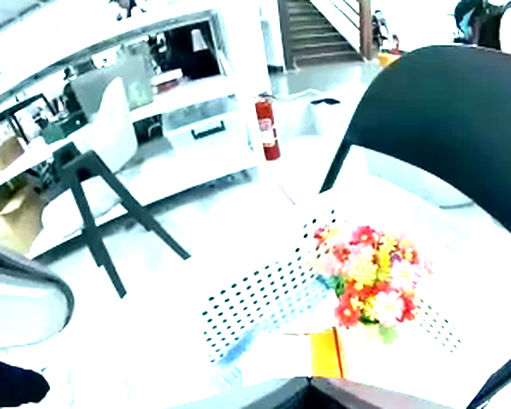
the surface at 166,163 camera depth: 1774 millimeters
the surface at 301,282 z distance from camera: 362 millimeters
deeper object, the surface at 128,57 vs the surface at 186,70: The surface at 186,70
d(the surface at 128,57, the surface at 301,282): 1299 millimeters
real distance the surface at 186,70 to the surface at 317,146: 1094 millimeters
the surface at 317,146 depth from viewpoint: 1949 millimeters
